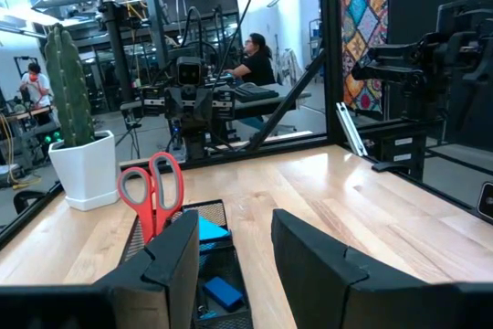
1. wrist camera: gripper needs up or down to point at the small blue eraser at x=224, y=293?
down
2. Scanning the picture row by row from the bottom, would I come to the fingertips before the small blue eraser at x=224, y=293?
no
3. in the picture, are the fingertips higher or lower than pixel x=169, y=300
higher
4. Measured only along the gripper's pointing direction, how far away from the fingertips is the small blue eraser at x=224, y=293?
0.159 meters
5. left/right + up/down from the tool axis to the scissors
left by 0.067 meters, down by 0.114 meters
